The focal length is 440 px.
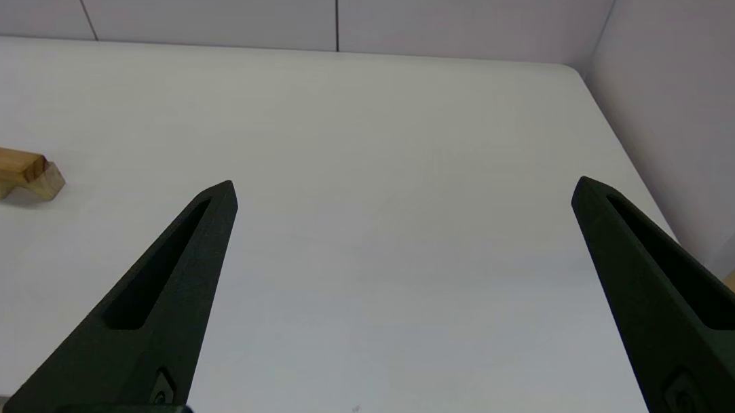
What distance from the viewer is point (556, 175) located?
1.619 feet

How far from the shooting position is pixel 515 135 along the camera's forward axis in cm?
55.2

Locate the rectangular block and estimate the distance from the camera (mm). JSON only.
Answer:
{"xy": [7, 163], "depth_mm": 416}

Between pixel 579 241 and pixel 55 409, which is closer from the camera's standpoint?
pixel 55 409

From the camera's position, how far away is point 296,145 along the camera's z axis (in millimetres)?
525

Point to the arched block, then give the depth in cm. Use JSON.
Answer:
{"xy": [30, 183], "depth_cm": 41.9}

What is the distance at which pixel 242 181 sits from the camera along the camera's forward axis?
474 mm

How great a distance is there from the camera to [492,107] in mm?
605

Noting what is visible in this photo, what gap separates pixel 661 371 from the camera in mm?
85

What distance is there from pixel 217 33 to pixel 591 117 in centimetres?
57.8

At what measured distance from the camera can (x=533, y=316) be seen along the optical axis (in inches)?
14.05

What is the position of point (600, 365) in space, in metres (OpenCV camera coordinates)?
(0.175, 0.119, 0.326)

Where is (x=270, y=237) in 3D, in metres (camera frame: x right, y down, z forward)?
(-0.092, 0.030, 0.414)

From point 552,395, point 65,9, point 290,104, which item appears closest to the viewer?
point 552,395

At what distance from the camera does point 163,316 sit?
3.09 inches

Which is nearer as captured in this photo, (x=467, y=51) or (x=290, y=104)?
(x=290, y=104)

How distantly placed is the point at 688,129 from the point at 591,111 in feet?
0.450

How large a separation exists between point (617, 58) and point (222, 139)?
55.5 cm

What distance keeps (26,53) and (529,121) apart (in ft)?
2.571
